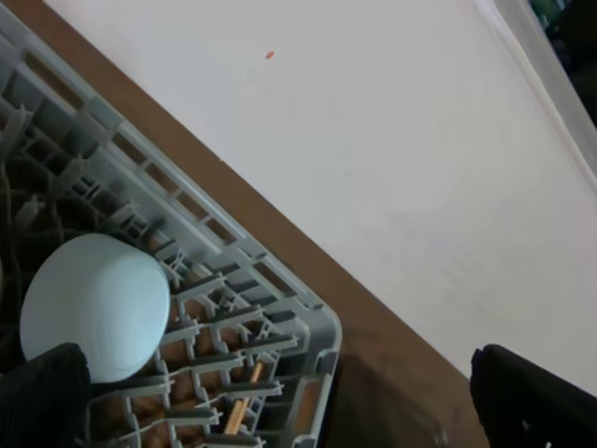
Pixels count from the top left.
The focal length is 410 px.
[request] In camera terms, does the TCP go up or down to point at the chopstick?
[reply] down
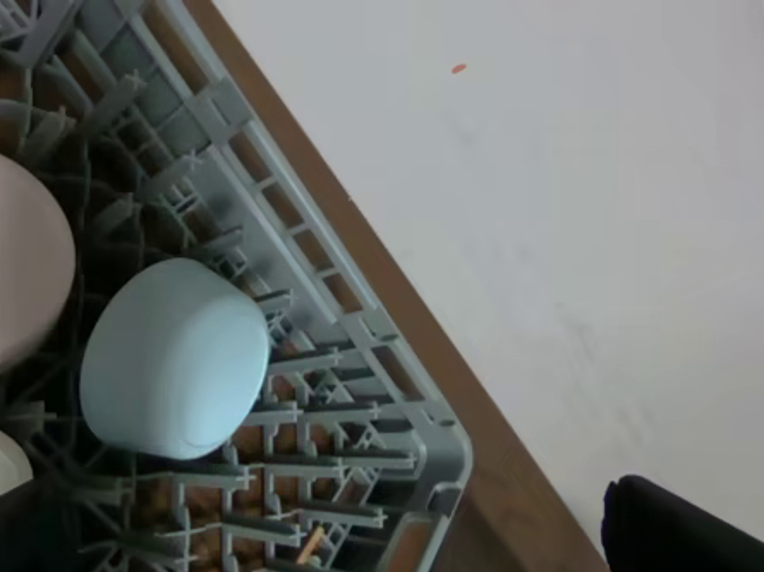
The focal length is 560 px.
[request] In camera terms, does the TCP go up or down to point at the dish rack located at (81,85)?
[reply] up
